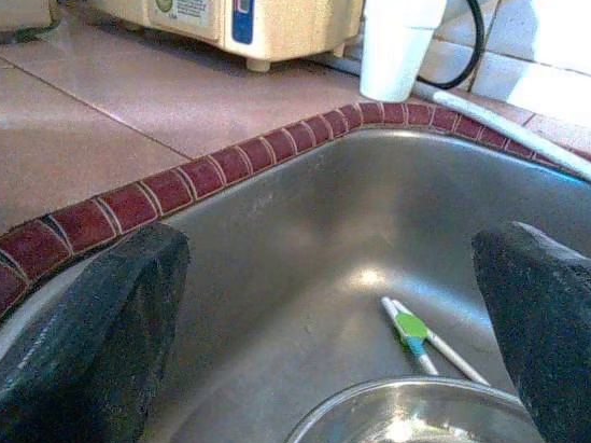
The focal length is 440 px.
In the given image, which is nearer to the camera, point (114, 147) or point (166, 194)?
point (166, 194)

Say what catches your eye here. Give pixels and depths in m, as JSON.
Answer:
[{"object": "steel bowl", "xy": [407, 430], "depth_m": 0.219}]

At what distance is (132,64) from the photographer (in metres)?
0.318

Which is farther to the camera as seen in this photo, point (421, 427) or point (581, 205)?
point (581, 205)

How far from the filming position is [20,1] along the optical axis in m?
0.311

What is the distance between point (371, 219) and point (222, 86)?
0.470ft

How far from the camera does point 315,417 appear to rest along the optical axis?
206 mm

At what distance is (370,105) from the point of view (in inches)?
12.06

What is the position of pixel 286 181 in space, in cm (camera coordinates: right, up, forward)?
(-0.5, 2.3, 24.8)

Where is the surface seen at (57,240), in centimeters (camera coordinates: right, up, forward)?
(-8.2, -0.7, 15.0)

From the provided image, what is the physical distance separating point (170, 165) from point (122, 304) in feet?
0.471

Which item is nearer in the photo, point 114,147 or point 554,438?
point 554,438

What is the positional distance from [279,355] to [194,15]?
24.4 centimetres

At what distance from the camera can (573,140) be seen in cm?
29.9

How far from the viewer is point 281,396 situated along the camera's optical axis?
27.5 centimetres

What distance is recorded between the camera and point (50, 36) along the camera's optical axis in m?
0.352

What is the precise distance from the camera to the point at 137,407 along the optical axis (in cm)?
7.2

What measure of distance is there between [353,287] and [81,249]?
0.227 m
